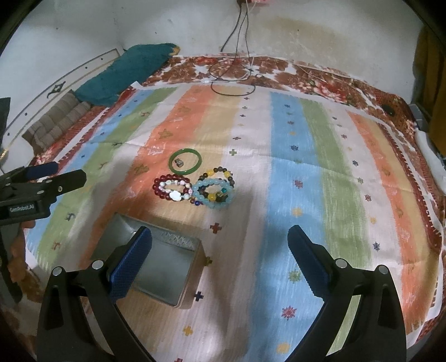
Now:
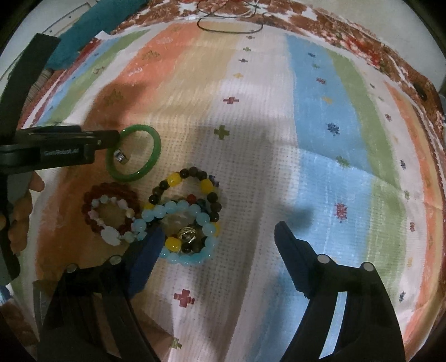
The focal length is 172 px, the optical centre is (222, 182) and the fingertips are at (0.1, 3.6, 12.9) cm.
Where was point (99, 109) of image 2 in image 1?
[155, 139]
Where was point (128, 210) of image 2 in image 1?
[187, 184]
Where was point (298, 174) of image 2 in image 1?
[270, 166]
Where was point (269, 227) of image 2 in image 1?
[259, 191]
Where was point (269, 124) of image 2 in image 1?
[257, 147]
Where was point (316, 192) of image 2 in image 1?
[281, 174]
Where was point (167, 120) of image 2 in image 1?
[204, 147]
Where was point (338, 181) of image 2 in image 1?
[295, 170]
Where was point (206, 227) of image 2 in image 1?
[228, 189]
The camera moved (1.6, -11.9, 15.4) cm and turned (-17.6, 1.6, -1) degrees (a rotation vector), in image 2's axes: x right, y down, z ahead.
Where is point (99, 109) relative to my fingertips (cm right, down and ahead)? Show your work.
Same point in image 1: (155, 139)
Lens distortion: too large to triangulate
Estimated depth ≈ 20.2 cm
Right of the camera ≈ -19.4 cm
Down from the camera ≈ -11.5 cm
From the fingertips = (right, down, depth) − fingertips = (-19.4, -11.5, 20.2) − (0.1, 3.6, 12.9) = (-19.5, -15.1, 7.3) cm
If I closed now, would that point be between the fingertips? no
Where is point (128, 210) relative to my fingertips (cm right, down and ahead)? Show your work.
Same point in image 1: (187, 184)
Lens distortion: significant, but it mostly cancels in the depth
Without the rotation = (187, 184) rotated by (17.6, -1.6, 1) degrees = (181, 129)
Shift in y = 129 − 210 = -81 px
Pixels from centre = 129 − 182 = -53 px
Depth = (focal length × move down − pixels from centre × move ahead) ÷ shift = (172 × (-11.9) − (-53) × 15.4) ÷ (-81) = (-2046.8 − (-816.2)) ÷ (-81) = -1230.6 ÷ (-81) = 15.2 cm
Right of the camera ≈ -9.4 cm
Down from the camera ≈ 2.9 cm
From the fingertips = (right, down, depth) − fingertips = (-9.4, 2.9, 15.2) − (0.1, 3.6, 12.9) = (-9.5, -0.7, 2.3) cm
If I closed now, would that point be between the fingertips? no
